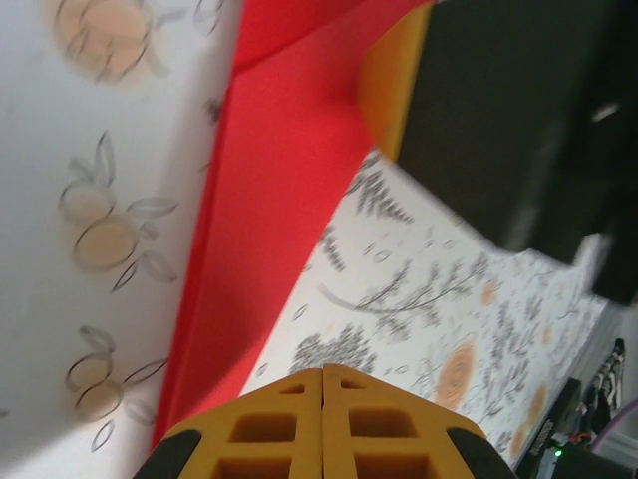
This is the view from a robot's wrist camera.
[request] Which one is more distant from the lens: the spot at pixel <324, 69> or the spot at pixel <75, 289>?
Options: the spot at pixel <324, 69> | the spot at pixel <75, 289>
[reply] the spot at pixel <324, 69>
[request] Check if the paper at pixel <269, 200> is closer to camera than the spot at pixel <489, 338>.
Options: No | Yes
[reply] Yes
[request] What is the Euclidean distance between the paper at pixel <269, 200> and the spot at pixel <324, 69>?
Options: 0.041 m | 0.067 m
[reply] 0.041 m
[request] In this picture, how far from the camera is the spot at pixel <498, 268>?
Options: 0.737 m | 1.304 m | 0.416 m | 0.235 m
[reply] 0.235 m
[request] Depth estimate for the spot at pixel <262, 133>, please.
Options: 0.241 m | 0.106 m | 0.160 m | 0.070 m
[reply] 0.106 m
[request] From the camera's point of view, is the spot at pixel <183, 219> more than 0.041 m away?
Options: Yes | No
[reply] Yes
